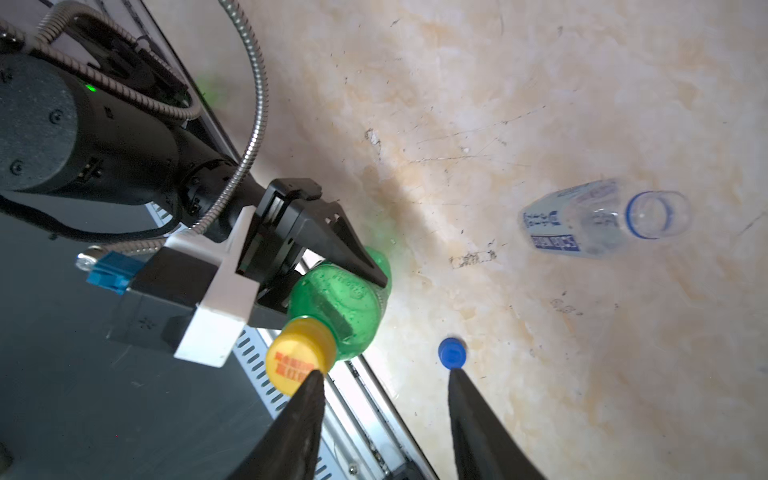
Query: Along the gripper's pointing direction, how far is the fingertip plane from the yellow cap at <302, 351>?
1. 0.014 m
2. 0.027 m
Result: 2. 0.027 m
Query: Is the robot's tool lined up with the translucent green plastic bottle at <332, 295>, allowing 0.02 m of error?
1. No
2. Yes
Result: 1. No
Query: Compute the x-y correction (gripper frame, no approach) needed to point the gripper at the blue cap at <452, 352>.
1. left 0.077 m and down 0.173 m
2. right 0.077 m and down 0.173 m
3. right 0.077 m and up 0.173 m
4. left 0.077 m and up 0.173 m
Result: 2. right 0.077 m and down 0.173 m
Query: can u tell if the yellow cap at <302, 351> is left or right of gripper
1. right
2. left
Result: 2. left
